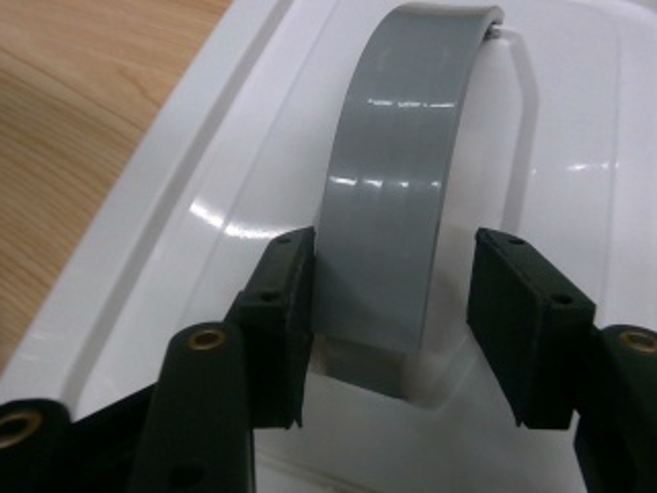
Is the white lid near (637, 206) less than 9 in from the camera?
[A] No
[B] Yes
[B]
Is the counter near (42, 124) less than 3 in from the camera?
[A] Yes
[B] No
[B]
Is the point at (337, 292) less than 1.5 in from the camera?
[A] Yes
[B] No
[B]
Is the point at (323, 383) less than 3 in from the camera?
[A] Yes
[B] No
[B]
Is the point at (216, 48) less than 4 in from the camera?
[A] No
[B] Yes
[A]
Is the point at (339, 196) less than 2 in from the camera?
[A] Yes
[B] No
[B]
